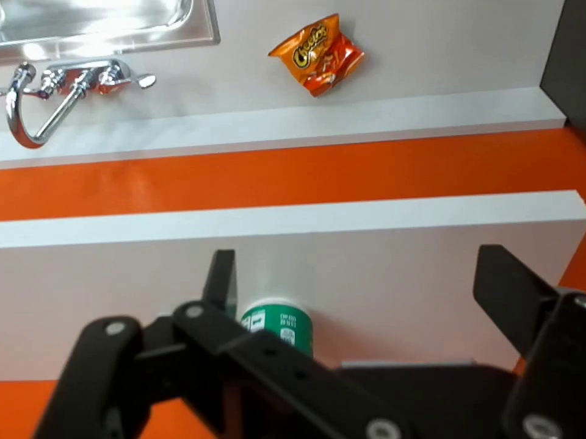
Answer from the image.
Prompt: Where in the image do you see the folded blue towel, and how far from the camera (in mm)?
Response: There isn't a folded blue towel in this view.

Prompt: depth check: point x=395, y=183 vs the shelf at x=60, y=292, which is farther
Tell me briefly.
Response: The more distant is point x=395, y=183.

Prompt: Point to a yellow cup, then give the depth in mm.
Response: I'd need a view that shows the yellow cup, and this one doesn't.

